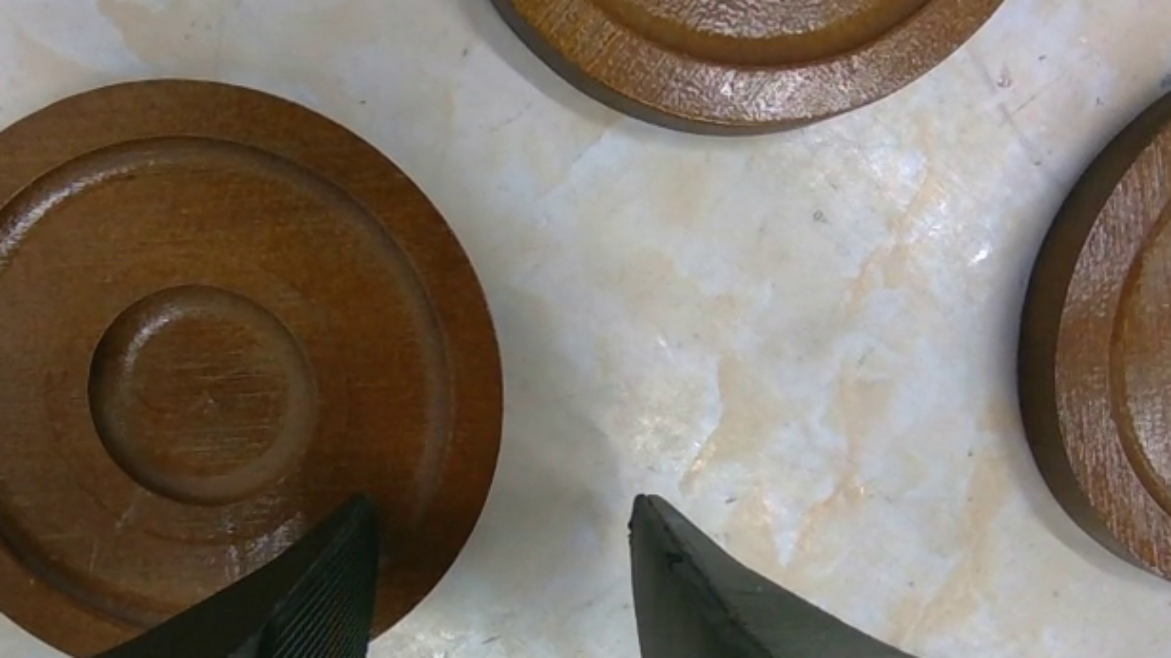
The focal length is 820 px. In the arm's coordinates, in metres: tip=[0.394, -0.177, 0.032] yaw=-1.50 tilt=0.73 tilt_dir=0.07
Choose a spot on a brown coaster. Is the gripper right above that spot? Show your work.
Brown coaster: at (191, 339)
Spot straight below the gripper: (503, 498)
Error right in the image ≈ -0.057 m
Error up in the image ≈ 0.032 m
Image right, in the arm's axes = (cos(yaw), sin(yaw)) = (cos(-1.50), sin(-1.50)) = (0.071, -0.997)
Image up, in the arm's axes = (-sin(yaw), cos(yaw)) = (0.997, 0.071)
Move = error right × image right + error up × image up = -0.057 × (0.071, -0.997) + 0.032 × (0.997, 0.071) = (0.028, 0.059) m
Goal = tip + move = (0.394, -0.177) + (0.028, 0.059) = (0.422, -0.118) m
Distance to move = √(0.028² + 0.059²) = 0.065 m
Lined up (within 0.02 m)? 0.065 ≥ 0.02, so no
